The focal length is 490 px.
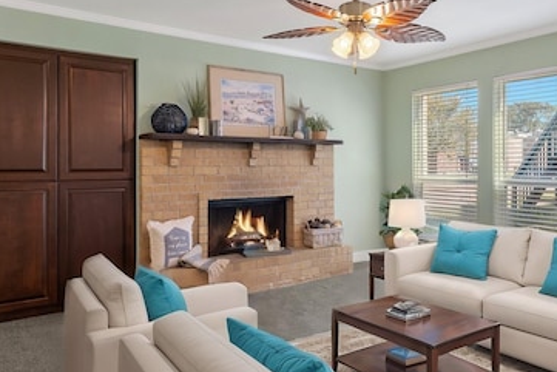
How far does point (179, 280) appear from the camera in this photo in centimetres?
481

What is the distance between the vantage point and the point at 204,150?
17.1ft

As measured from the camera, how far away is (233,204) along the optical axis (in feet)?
18.5

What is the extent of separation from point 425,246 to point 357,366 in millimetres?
1514

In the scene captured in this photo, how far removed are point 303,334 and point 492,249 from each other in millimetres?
1650

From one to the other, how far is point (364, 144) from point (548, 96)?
8.13 feet

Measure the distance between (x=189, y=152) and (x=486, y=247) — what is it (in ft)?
10.0

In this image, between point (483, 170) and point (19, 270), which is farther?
point (483, 170)

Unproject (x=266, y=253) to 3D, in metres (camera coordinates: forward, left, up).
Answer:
(5.36, 0.12, -0.74)

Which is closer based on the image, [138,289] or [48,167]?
[138,289]

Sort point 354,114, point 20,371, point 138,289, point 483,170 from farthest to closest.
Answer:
point 354,114 → point 483,170 → point 20,371 → point 138,289

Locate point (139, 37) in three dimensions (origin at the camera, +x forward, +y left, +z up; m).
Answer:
(4.94, 1.34, 1.45)

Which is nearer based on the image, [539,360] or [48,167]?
[539,360]

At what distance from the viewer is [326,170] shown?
6074 millimetres

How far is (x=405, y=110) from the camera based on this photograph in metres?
6.36

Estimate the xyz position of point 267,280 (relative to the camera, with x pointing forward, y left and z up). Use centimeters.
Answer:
(521, 10, -100)

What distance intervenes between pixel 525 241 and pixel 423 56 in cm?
311

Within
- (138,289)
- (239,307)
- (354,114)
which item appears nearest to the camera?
(138,289)

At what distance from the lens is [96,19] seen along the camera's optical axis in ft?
15.4

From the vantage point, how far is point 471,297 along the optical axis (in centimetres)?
324

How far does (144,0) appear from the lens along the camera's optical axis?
13.9 ft

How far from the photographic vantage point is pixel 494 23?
453cm

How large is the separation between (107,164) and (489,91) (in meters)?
4.06
